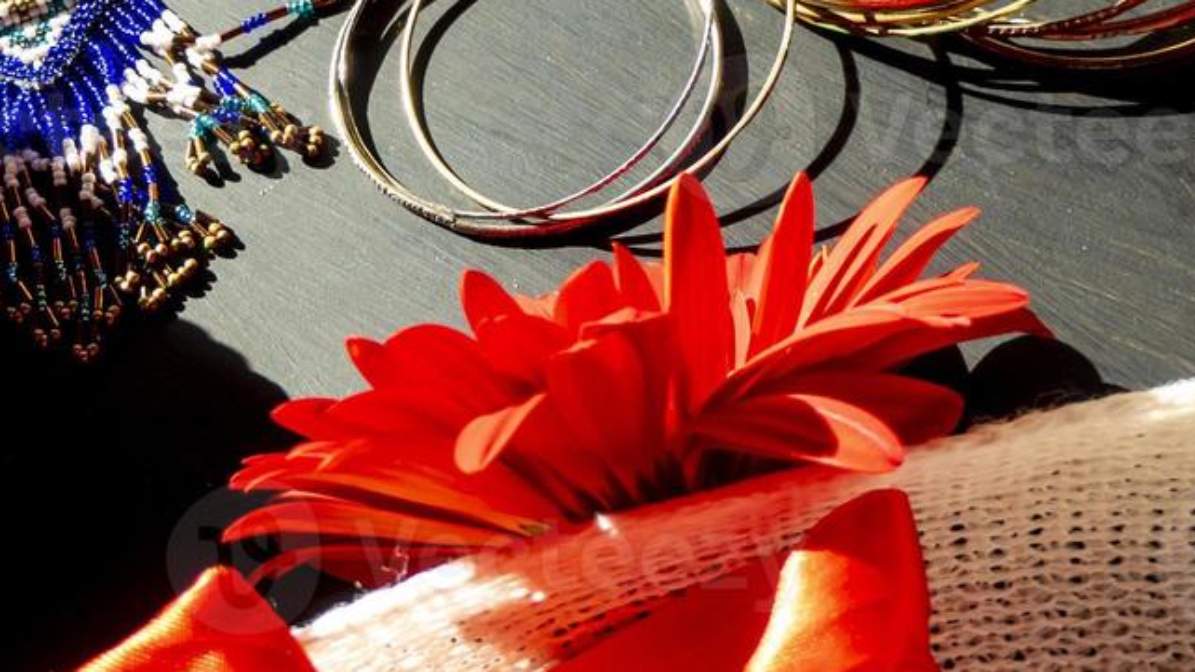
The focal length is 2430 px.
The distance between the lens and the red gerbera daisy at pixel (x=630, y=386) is 31 centimetres.
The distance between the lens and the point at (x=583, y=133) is 43 centimetres.
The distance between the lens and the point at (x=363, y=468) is 32 centimetres.
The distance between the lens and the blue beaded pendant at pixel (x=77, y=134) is 44 centimetres.
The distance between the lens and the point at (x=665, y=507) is 32 centimetres.
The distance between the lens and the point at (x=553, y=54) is 44 centimetres.
